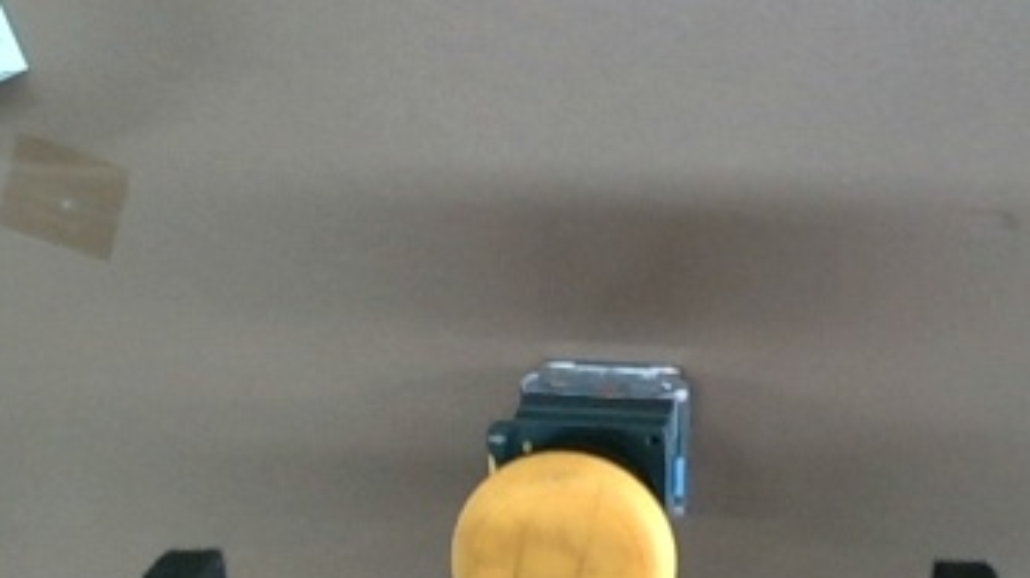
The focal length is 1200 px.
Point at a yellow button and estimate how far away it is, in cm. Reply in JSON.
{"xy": [561, 557], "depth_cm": 20.5}
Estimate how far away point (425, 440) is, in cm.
28.5
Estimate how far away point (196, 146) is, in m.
0.281
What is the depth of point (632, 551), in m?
0.203
